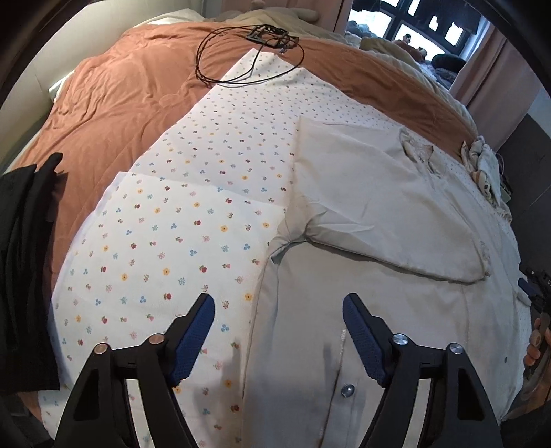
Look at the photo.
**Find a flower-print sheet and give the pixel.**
<179, 241>

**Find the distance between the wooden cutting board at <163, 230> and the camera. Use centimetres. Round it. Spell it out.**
No wooden cutting board in view.

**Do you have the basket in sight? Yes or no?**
No.

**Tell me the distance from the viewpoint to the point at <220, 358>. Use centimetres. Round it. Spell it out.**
Seventeen centimetres.

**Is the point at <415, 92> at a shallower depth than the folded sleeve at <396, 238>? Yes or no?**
No.

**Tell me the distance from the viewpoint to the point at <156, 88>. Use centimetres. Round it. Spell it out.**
Thirty-five centimetres.

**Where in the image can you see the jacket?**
<379, 214>

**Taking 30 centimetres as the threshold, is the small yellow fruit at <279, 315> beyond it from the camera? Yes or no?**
Not in this picture.

